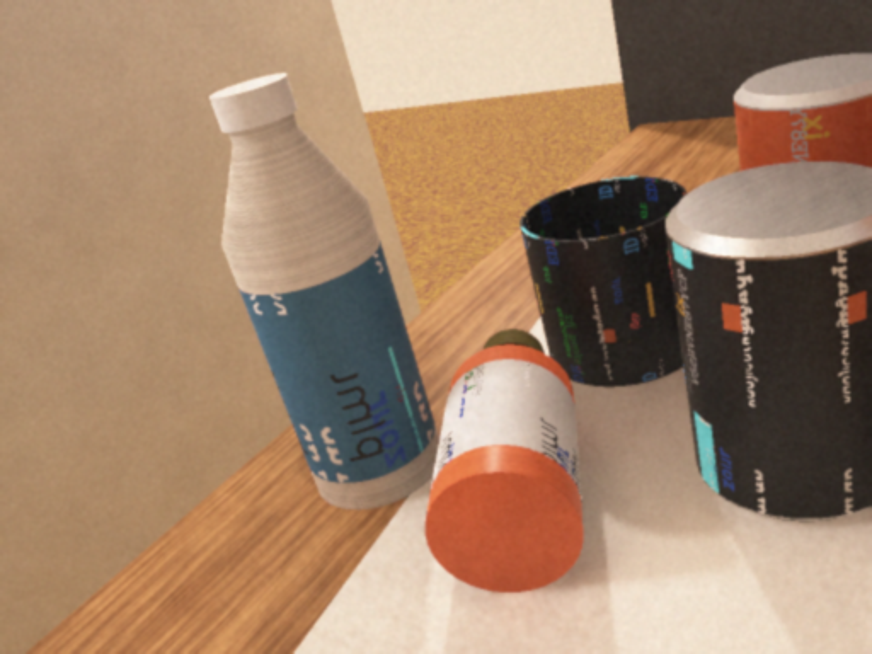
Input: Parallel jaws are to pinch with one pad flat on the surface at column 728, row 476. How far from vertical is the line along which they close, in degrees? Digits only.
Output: 90
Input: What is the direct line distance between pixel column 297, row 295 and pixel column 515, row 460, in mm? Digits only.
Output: 105
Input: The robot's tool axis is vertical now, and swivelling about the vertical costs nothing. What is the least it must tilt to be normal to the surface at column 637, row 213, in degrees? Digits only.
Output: 90
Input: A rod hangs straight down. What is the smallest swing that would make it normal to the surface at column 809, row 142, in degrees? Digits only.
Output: 90
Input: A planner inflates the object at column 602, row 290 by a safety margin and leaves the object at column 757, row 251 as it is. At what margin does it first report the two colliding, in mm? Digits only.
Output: 27
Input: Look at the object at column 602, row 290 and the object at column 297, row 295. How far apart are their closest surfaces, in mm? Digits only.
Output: 72
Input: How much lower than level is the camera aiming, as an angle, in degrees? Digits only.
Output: 26
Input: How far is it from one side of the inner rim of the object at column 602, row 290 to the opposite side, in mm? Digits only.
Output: 77
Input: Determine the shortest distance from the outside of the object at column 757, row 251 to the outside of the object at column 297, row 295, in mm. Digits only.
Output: 113
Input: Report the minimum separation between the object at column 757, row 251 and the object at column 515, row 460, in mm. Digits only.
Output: 44
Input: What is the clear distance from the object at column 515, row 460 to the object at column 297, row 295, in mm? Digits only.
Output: 11
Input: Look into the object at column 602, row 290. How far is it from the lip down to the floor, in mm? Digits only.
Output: 76
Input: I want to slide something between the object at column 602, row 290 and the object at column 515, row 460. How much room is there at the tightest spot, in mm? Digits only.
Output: 16
